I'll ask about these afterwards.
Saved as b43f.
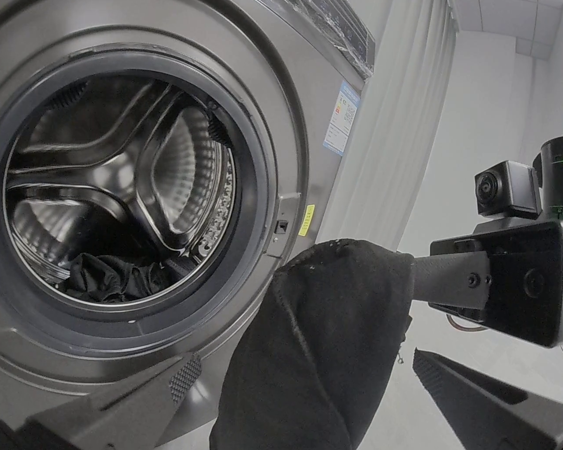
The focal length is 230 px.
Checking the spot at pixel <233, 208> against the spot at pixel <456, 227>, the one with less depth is the spot at pixel <233, 208>.
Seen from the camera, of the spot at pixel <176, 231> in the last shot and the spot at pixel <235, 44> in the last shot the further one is the spot at pixel <176, 231> in the last shot.
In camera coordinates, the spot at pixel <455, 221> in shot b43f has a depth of 195.3 centimetres.
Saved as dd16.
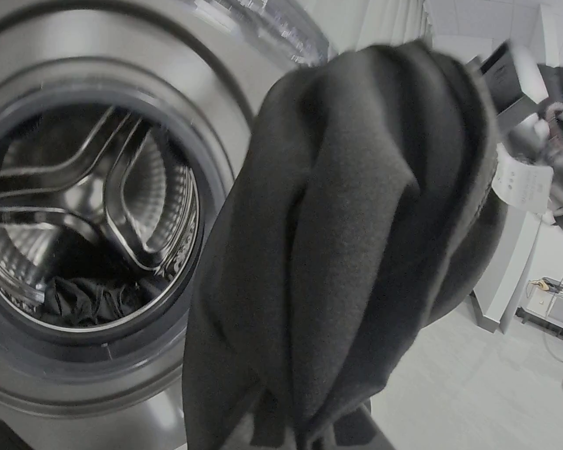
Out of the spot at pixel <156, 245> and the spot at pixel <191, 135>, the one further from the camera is the spot at pixel <156, 245>.
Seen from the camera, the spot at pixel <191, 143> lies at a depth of 23.3 centimetres.
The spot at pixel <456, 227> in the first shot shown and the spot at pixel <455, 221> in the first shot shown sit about 6.5 centimetres from each other.
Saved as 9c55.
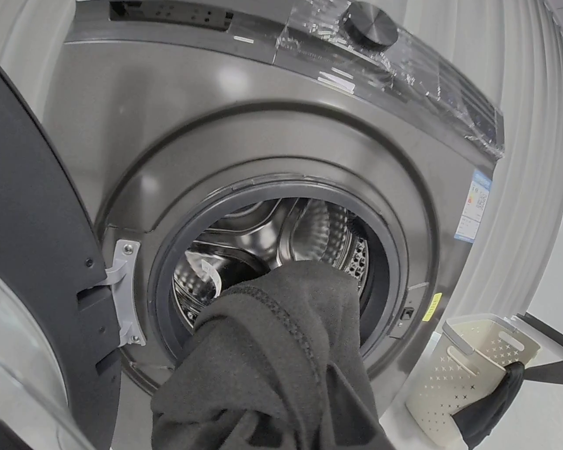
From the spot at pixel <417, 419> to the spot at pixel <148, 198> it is 88.4 centimetres.
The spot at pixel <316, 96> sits 19.6 centimetres from the camera.
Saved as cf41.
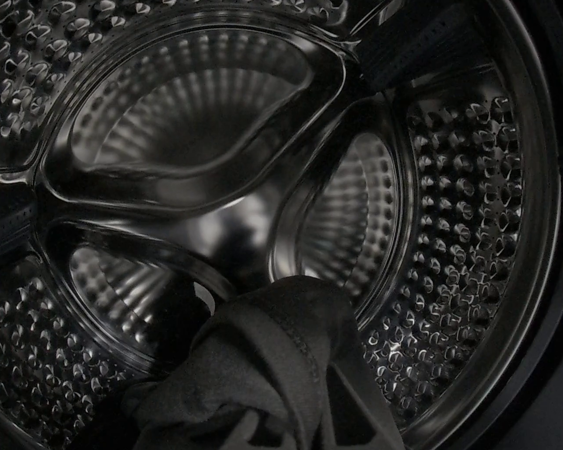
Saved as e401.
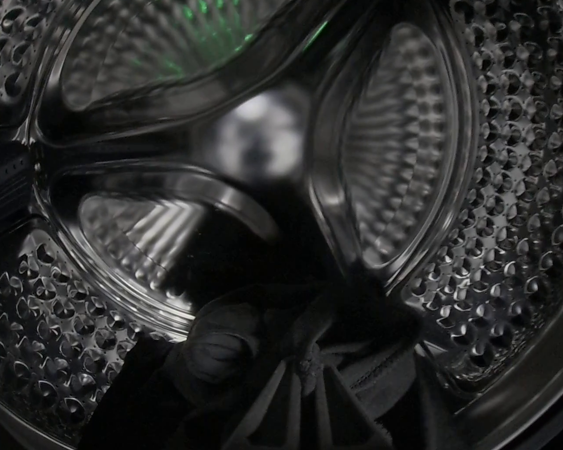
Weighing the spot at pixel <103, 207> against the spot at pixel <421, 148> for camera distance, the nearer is the spot at pixel <103, 207>.
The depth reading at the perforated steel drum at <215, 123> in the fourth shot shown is 23.3 centimetres.
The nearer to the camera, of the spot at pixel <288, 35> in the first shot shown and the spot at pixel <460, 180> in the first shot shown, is the spot at pixel <288, 35> in the first shot shown.
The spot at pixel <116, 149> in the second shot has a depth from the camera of 39.5 centimetres.
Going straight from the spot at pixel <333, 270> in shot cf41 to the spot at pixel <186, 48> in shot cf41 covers 34.2 centimetres.
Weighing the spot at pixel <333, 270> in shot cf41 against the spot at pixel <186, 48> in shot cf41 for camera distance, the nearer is the spot at pixel <186, 48> in shot cf41.
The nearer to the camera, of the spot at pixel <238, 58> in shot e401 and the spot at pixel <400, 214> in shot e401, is the spot at pixel <238, 58> in shot e401.
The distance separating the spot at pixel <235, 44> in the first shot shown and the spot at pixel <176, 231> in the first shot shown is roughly 45.2 centimetres.
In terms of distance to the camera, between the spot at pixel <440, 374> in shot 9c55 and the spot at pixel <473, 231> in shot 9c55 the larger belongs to the spot at pixel <440, 374> in shot 9c55.
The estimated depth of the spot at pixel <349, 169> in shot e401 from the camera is 21.7 centimetres.
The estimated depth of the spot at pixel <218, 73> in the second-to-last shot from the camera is 23.3 centimetres.
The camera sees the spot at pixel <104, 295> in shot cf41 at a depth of 23.6 centimetres.
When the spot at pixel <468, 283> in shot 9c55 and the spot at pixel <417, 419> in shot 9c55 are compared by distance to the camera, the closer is the spot at pixel <417, 419> in shot 9c55.
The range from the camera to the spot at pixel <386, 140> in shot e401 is 23.3 centimetres.
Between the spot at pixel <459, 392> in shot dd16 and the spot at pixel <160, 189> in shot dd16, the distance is 128.2 centimetres.
